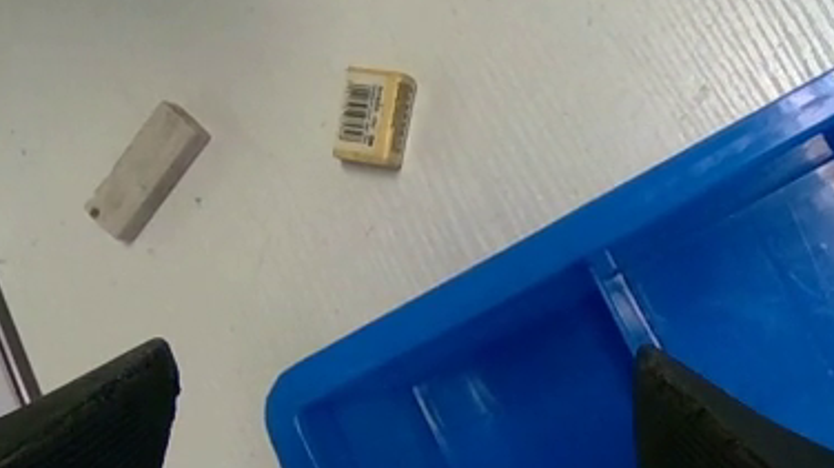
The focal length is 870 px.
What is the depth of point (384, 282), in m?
0.31
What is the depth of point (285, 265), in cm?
32.2
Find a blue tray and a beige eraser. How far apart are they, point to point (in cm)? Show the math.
Blue tray: pixel (804, 256), depth ≈ 26.0 cm
Beige eraser: pixel (174, 138), depth ≈ 32.7 cm
Offset across the image ≈ 21.4 cm
Depth offset = 32.7 - 26.0 = 6.7 cm
Straight-line distance = √(offset across the image² + depth offset²) = √(21.4² + 6.7²) = 22.4 cm
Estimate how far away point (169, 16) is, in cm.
34.4
